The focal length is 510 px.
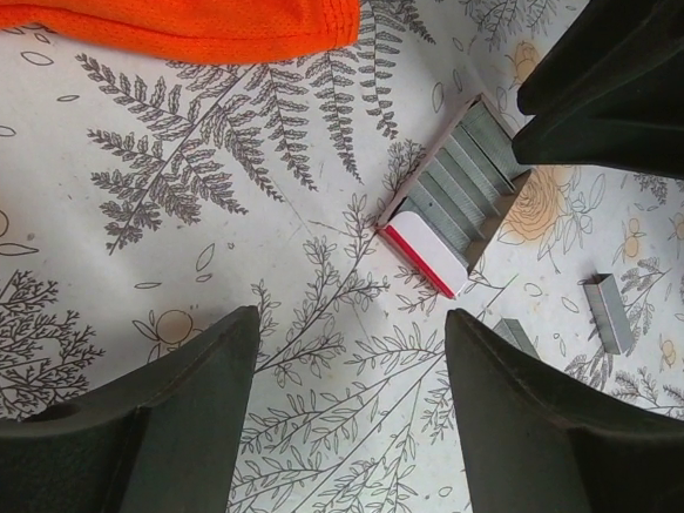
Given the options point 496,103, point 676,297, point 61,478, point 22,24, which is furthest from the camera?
point 676,297

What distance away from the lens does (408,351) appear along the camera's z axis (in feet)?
0.60

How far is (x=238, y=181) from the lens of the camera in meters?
0.16

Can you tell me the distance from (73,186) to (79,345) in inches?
1.69

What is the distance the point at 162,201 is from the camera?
14.8cm

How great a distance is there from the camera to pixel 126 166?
144 millimetres

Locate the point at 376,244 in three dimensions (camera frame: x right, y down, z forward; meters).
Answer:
(0.012, -0.004, 0.180)

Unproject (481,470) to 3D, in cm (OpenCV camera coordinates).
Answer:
(3.0, 4.6, 10.7)

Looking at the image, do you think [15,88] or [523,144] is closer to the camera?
[15,88]

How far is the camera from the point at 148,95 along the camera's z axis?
147mm

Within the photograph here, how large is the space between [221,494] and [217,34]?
123mm

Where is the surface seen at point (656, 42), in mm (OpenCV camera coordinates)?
(82, -56, 127)

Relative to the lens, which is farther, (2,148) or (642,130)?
(642,130)

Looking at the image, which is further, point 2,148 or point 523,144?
point 523,144

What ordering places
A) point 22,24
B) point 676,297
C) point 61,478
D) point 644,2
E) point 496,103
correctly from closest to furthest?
1. point 61,478
2. point 22,24
3. point 644,2
4. point 496,103
5. point 676,297

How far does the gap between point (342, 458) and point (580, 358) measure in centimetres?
12.5

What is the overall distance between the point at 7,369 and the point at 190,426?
0.221 feet

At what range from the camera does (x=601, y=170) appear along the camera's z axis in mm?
240

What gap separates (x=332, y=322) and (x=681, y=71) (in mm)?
128

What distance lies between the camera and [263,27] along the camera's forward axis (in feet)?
0.50

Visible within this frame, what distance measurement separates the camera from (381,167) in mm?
182

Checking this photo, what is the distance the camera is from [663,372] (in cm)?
25.6

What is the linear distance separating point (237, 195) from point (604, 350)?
0.19 metres
